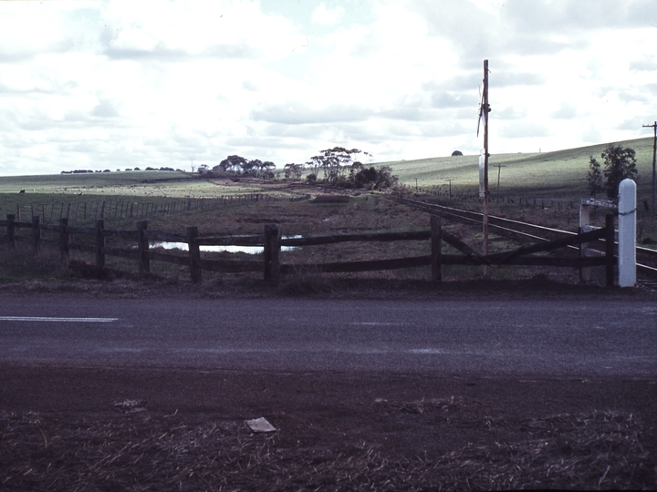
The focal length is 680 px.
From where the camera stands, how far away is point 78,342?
8073mm

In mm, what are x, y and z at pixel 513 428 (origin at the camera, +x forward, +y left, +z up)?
(5052, -1372, -1359)

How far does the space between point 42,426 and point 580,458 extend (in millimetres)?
3897

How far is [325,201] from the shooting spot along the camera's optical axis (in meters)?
75.6

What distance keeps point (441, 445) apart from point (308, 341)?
3418 millimetres

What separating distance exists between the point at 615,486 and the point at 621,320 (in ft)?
17.6

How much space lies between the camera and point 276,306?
34.9 ft

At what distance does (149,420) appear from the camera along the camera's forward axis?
527 centimetres

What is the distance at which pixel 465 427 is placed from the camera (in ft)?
16.7

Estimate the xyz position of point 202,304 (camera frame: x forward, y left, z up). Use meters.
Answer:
(10.84, 2.03, -0.95)

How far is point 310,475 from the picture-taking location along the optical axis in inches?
176

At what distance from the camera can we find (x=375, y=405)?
5587 millimetres

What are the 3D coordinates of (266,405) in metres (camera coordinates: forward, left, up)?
(5.62, 0.51, -1.33)

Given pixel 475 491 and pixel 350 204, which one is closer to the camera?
pixel 475 491

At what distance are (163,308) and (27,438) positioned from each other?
5613mm

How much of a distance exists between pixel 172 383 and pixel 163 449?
151 centimetres

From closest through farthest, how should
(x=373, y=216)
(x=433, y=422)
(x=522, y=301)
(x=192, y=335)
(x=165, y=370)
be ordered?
(x=433, y=422), (x=165, y=370), (x=192, y=335), (x=522, y=301), (x=373, y=216)

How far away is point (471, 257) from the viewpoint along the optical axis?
40.2 feet

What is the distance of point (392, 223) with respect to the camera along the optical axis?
39.2m

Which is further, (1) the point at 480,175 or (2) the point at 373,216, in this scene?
(2) the point at 373,216

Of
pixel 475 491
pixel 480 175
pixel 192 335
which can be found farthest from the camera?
pixel 480 175

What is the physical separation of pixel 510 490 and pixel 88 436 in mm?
2992

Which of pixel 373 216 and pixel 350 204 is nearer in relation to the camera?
pixel 373 216
